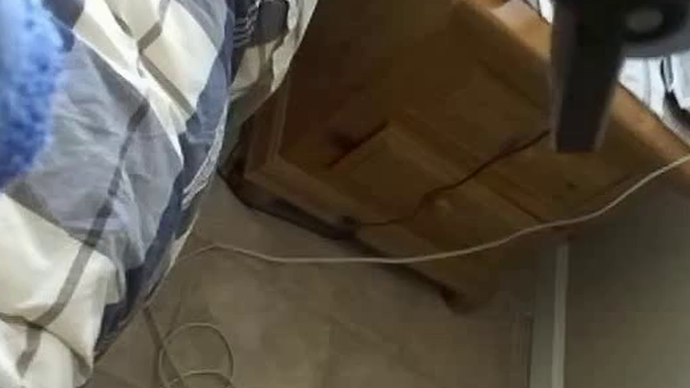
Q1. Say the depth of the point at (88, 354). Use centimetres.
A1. 78 centimetres

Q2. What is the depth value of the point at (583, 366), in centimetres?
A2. 209 centimetres

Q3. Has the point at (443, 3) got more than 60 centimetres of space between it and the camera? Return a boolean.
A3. True

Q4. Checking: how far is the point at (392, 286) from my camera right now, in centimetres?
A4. 210 centimetres

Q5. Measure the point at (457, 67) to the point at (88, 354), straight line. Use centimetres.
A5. 83 centimetres

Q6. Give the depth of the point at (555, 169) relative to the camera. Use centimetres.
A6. 163 centimetres

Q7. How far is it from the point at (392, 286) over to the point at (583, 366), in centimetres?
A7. 46 centimetres

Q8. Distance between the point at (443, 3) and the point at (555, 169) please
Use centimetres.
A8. 40 centimetres

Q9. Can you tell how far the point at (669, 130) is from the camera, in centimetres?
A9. 152 centimetres

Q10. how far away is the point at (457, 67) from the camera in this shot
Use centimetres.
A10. 145 centimetres

